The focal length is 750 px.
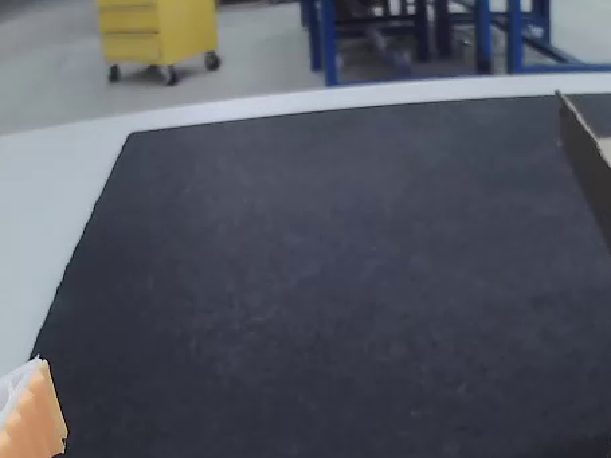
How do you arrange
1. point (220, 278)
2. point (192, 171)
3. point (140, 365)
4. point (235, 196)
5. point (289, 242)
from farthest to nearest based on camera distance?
point (192, 171) → point (235, 196) → point (289, 242) → point (220, 278) → point (140, 365)

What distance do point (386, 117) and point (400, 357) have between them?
20.34 inches

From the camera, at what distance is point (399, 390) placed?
0.433 metres

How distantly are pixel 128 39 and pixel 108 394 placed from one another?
4.692 metres

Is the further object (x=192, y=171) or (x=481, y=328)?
(x=192, y=171)

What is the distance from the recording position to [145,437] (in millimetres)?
409

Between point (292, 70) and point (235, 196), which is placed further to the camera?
point (292, 70)

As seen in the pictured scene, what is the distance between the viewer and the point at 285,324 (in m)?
0.511

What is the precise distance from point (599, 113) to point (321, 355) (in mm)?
622

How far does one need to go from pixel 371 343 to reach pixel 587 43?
4.677 meters

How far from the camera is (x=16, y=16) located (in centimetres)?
810.5

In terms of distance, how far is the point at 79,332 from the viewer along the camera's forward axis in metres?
0.522

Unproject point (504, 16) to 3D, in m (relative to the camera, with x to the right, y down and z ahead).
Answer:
(1.326, -1.450, 4.683)

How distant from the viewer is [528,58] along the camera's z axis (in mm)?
4210

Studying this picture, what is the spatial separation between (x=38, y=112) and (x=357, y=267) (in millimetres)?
4338

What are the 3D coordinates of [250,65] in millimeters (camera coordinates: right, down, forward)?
(-375, -1099, 4856)

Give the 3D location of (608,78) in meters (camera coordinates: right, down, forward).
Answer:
(0.482, -0.246, 1.081)

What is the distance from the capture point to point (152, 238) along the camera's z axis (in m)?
0.657

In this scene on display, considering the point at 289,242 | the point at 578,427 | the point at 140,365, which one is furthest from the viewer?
the point at 289,242

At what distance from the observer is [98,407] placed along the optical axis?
438mm

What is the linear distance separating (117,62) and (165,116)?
13.978ft

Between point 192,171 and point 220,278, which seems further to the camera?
point 192,171

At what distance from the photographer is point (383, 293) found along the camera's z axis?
21.15 inches
